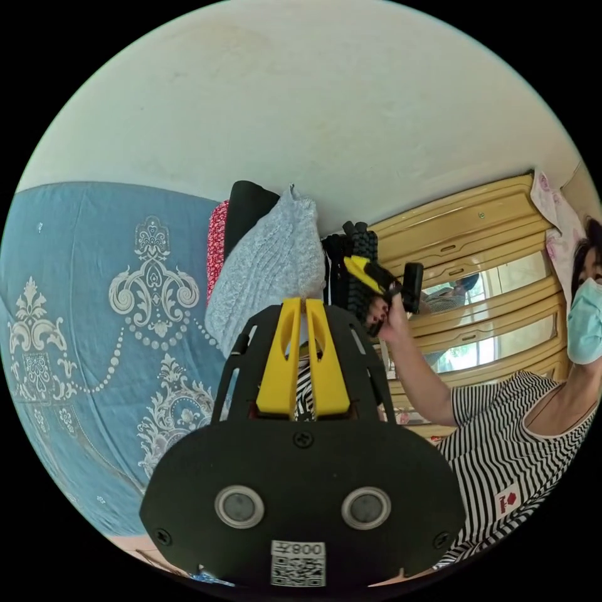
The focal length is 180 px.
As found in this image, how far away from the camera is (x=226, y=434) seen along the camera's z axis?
4.6cm

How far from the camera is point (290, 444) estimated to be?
0.149 feet

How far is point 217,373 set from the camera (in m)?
0.598

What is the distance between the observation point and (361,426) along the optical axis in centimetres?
5.0

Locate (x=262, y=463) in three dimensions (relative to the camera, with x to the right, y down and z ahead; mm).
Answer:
(-12, 47, 40)

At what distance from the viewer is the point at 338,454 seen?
4.3cm

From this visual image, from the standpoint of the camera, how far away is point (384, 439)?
45 mm

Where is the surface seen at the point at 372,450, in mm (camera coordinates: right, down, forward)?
(22, 46, 43)

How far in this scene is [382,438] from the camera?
0.045m

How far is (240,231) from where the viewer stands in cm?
49.5

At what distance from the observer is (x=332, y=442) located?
4.6 cm
